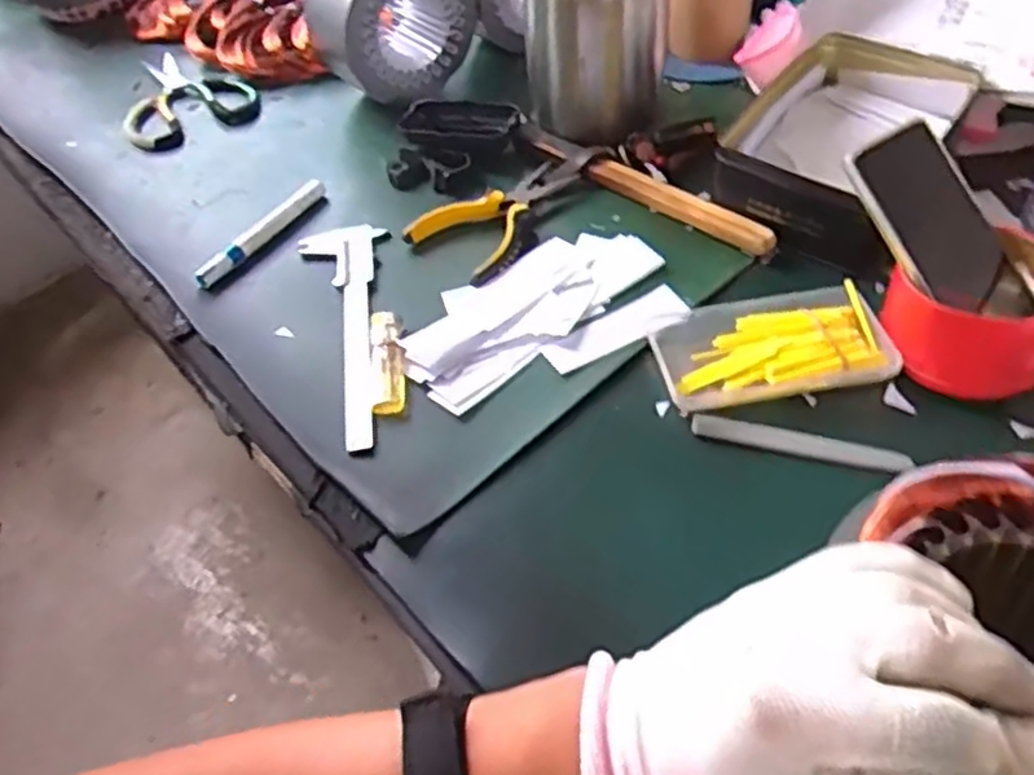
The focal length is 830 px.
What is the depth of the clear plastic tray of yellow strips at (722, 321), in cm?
56.2
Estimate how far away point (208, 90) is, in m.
0.868
